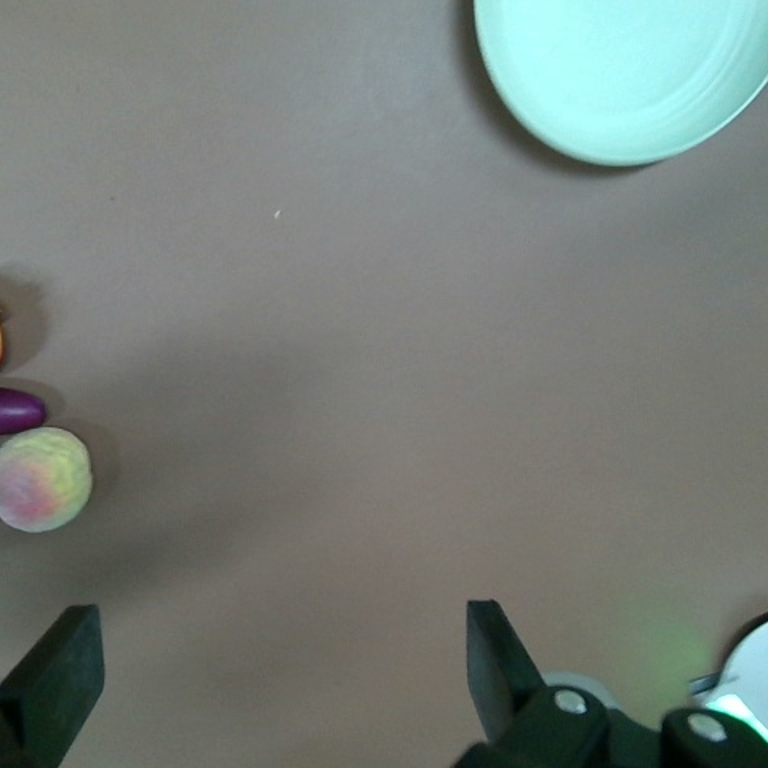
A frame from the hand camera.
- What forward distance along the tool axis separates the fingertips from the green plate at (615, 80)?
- About 30.5 cm, forward only.
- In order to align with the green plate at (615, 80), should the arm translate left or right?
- That's right.
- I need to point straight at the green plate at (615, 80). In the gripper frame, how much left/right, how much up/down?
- Move the gripper 22.2 cm to the right and 24.5 cm up.
